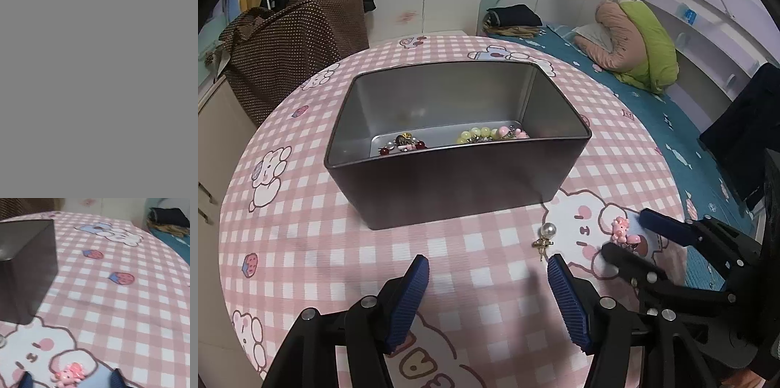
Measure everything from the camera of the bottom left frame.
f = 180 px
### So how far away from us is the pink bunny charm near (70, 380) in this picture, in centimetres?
around 11.5 cm

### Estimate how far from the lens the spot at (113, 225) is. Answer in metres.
around 0.373 m

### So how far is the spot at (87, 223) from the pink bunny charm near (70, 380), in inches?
around 13.3 in

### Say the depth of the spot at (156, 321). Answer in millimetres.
around 166 mm

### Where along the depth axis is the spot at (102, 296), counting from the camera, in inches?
around 7.4 in

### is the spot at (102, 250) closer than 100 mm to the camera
no

